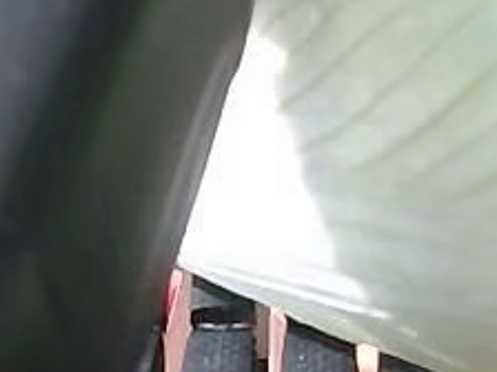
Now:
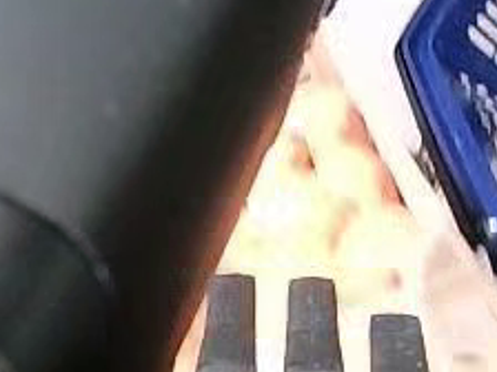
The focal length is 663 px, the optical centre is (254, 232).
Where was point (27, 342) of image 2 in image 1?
on the gripper
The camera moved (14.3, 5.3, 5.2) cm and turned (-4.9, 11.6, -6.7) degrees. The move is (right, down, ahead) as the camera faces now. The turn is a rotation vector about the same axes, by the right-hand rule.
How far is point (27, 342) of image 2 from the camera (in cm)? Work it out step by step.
Match in image 1: it moves with the camera, so can't triangulate
Estimated depth ≈ 5.0 cm
